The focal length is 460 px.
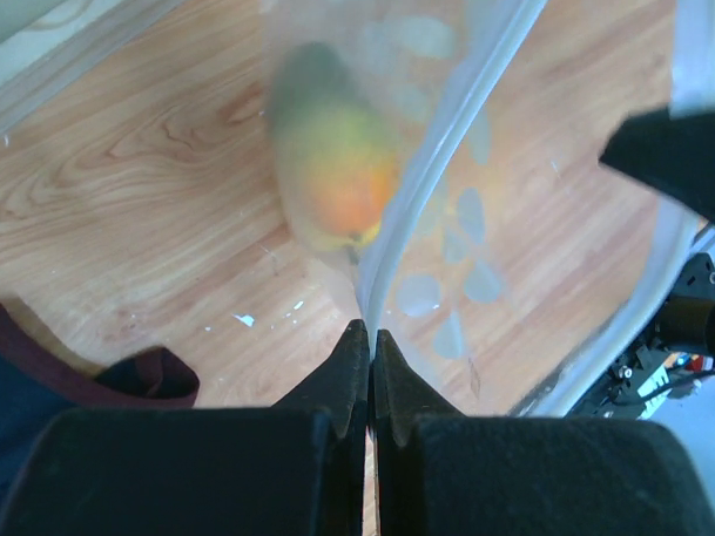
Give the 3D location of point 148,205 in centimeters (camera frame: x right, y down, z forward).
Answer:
(-14.7, -4.4, 32.8)

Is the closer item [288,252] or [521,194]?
[288,252]

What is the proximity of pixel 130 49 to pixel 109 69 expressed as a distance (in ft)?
0.066

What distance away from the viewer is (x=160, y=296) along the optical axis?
332 millimetres

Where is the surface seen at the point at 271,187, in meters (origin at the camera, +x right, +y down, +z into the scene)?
(-0.066, -0.062, 0.358)

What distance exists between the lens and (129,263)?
0.325m

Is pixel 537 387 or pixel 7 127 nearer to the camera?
pixel 7 127

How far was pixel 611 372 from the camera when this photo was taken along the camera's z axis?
0.495 m

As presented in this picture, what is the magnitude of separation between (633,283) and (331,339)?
0.357 metres

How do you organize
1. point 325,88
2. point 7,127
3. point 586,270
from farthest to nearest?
1. point 586,270
2. point 325,88
3. point 7,127

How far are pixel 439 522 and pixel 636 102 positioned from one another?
1.930 feet

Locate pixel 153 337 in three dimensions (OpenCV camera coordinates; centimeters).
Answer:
(-14.6, 5.0, 33.2)

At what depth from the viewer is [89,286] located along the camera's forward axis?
31.6 cm

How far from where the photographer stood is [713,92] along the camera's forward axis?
118 mm

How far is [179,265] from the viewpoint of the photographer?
336mm

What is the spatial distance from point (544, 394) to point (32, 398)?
0.436m

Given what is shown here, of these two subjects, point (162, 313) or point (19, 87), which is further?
point (162, 313)

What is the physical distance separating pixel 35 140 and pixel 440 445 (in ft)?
1.173

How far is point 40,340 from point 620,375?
53.7 centimetres

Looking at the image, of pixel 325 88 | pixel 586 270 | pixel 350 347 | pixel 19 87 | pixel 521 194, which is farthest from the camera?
pixel 586 270

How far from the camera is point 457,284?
0.421 m

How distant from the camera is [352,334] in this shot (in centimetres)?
13.0

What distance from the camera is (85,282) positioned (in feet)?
1.035
